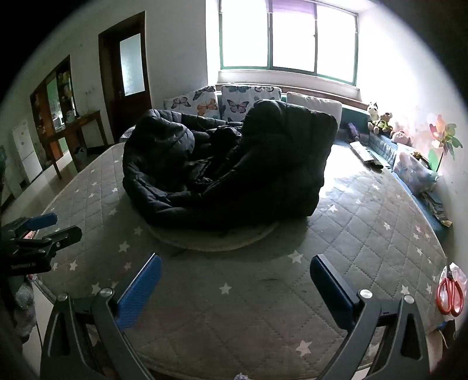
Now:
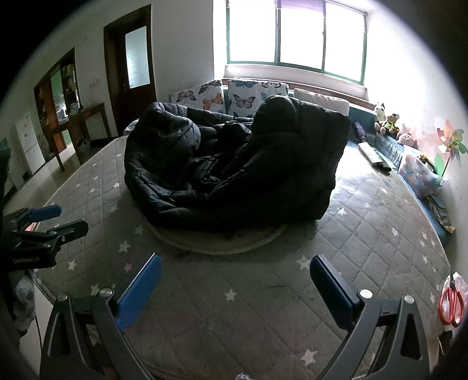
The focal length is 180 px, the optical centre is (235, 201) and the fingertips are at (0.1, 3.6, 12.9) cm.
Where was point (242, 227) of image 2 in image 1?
[235, 225]
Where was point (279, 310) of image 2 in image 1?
[273, 303]
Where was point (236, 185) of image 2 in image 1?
[227, 184]
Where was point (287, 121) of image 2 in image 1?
[275, 122]
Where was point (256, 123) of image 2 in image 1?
[245, 126]
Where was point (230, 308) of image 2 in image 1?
[225, 302]
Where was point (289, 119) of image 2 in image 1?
[276, 121]
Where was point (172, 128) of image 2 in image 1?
[167, 133]
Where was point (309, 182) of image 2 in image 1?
[297, 180]
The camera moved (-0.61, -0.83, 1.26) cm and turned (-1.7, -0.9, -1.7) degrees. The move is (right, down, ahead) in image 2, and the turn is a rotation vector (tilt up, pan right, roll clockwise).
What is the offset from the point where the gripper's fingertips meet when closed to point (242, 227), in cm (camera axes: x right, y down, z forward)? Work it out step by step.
Match in image 1: (235, 225)
Lens distortion: small
Without the rotation = (235, 225) rotated by (1.7, 0.9, 1.7) degrees = (237, 220)
Shift in y = 220 − 227 = -7 px, too small to triangulate
Depth by eye ≈ 22.7 cm
Right of the camera = (x − centre x) × depth / focal length = (242 − 235) × 22.7 / 180 = 0.9 cm
Down from the camera = (y − centre y) × depth / focal length = (227 − 201) × 22.7 / 180 = 3.3 cm
From the fingertips = (right, down, depth) − fingertips = (0.9, 3.3, 22.7) − (0.1, 3.6, 12.9) = (0.8, -0.3, 9.8) cm
Between the fingers? no
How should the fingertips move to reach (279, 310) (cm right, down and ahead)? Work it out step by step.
Match in image 1: (273, 303)
Lens distortion: too large to triangulate
Depth by eye ≈ 16.3 cm
Right of the camera ≈ 4.7 cm
Down from the camera ≈ 11.7 cm
From the fingertips = (right, down, depth) − fingertips = (4.7, 11.7, 16.3) − (0.1, 3.6, 12.9) = (4.6, 8.1, 3.4) cm
Between the fingers? no
